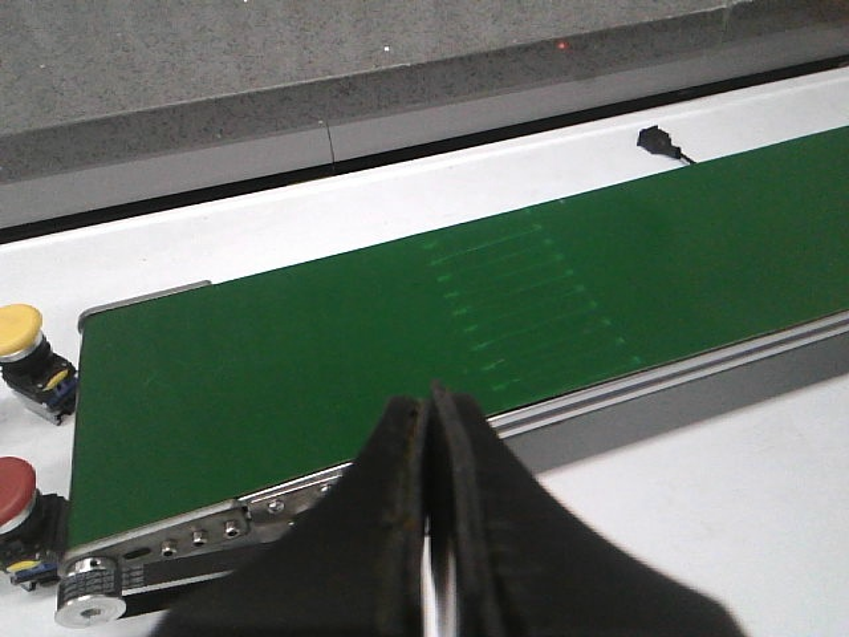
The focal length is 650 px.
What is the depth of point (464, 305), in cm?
38.0
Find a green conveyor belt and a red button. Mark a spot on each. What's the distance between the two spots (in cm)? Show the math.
Green conveyor belt: pixel (226, 390), depth: about 34.7 cm
Red button: pixel (16, 471), depth: about 31.4 cm
Offset in the image plane: about 9.6 cm
Depth offset = 34.7 - 31.4 = 3.3 cm
Distance = sqrt(offset in the image plane^2 + depth offset^2) = sqrt(9.6^2 + 3.3^2) = 10.2 cm
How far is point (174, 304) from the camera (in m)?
0.39
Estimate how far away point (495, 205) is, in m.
0.55
